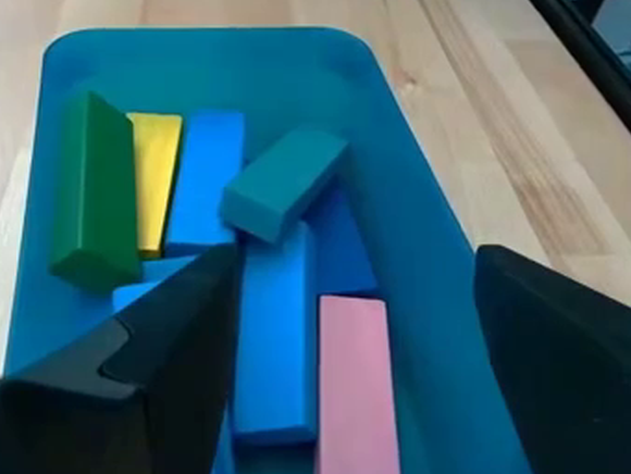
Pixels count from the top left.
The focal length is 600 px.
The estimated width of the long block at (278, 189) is 0.025 meters.
